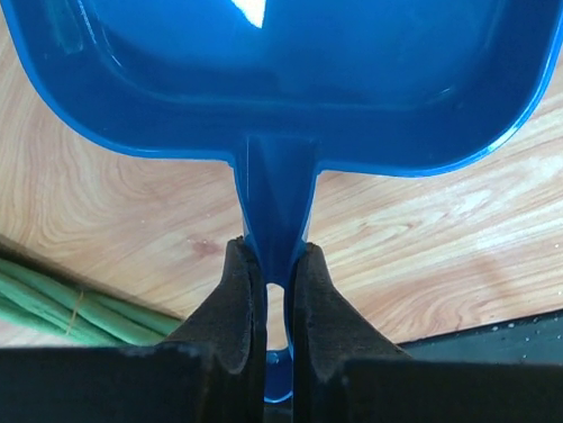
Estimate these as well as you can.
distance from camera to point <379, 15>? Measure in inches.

4.8 in

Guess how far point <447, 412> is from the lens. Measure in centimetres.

3.1 cm

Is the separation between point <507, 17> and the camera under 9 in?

yes

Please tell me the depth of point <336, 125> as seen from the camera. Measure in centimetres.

12.8 cm

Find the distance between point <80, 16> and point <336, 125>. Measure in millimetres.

72 mm

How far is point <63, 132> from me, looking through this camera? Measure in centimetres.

19.9 cm

